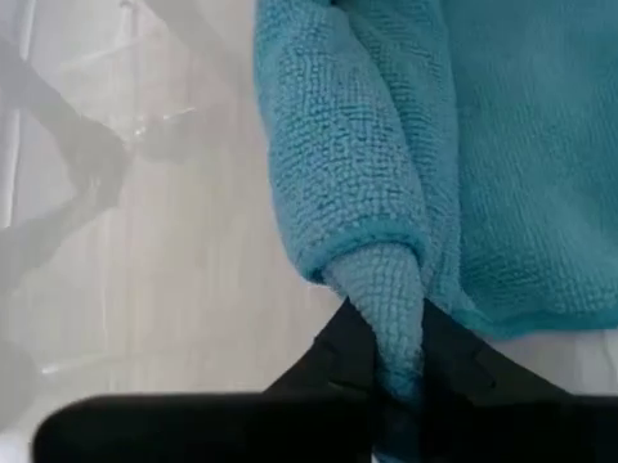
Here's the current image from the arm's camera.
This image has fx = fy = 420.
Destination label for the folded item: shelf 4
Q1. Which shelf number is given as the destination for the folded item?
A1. Shelf 4.

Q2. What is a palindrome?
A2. It is a word or phrase that reads the same backwards as forwards, such as 'level'.

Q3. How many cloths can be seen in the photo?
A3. Just one.

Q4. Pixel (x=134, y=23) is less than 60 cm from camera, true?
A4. Yep

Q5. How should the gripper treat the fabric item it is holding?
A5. Keep a firm grip on it and move slowly so it doesn't snag or slip out.

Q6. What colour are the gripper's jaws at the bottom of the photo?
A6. Black.

